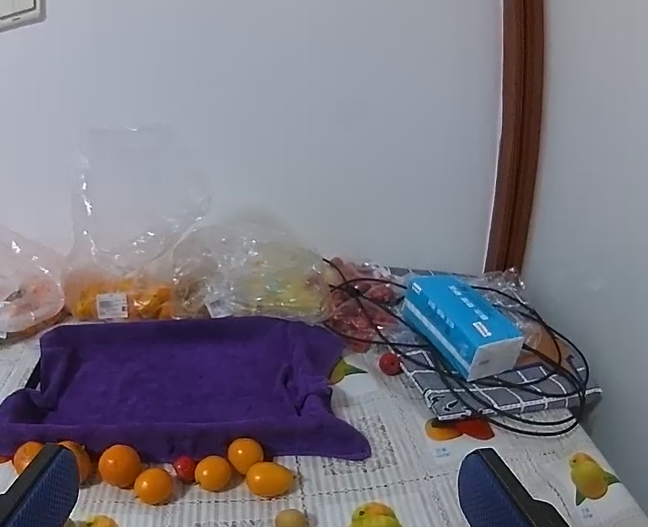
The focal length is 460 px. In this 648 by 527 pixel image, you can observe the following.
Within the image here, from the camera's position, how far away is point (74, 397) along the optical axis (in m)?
0.46

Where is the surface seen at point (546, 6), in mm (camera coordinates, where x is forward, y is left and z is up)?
(594, -372, 428)

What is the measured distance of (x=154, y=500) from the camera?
335mm

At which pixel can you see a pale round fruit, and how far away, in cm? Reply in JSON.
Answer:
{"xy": [291, 521], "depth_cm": 32.8}

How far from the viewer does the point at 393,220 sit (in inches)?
30.17

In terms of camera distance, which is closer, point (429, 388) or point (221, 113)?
point (429, 388)

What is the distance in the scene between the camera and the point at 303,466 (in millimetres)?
403

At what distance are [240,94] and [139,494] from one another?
55.4 cm

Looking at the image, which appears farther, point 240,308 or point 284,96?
point 284,96

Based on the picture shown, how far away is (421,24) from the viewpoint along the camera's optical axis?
64.4 centimetres

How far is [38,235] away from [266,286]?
0.42 m

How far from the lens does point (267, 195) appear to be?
2.342 feet

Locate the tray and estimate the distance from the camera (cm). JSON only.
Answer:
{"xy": [173, 383], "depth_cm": 49.8}

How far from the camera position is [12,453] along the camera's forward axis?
358mm

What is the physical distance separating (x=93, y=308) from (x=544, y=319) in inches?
28.29

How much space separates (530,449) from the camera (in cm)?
42.3

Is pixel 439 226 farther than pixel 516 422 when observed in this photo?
Yes

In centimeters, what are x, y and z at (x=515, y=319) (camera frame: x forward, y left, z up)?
(64.7, -29.4, -7.8)

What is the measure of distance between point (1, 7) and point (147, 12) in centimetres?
24.8
